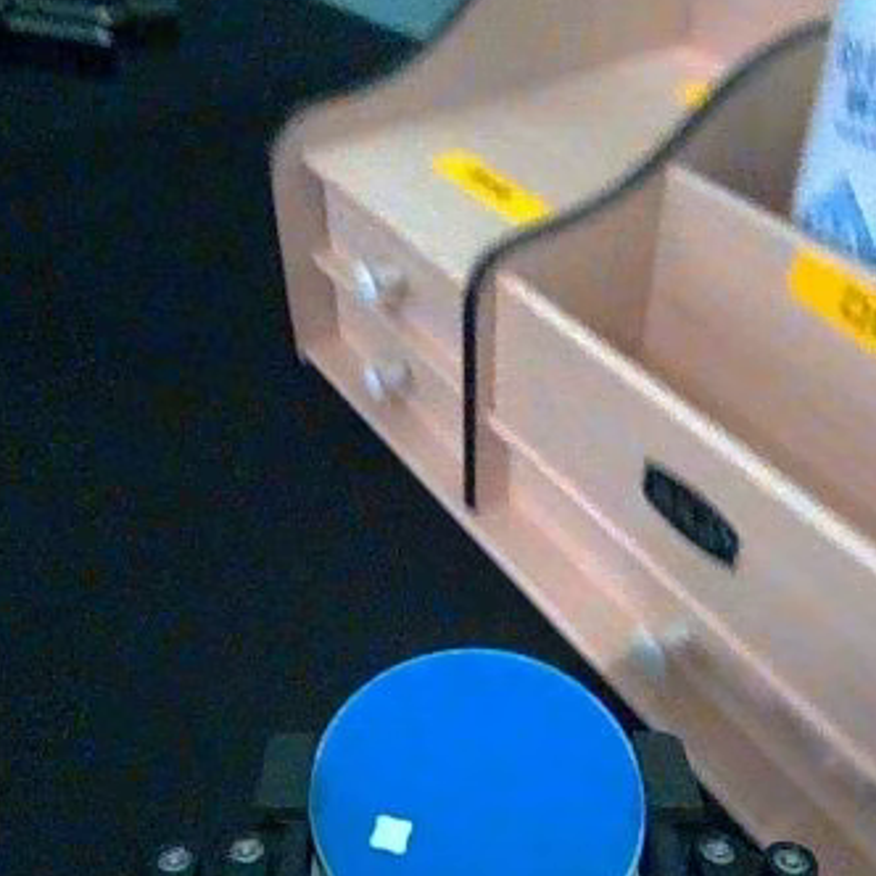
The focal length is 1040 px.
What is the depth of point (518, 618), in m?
0.301
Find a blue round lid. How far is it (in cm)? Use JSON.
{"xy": [476, 787], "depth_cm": 14.5}
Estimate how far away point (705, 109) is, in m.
0.282
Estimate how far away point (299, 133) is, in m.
0.342
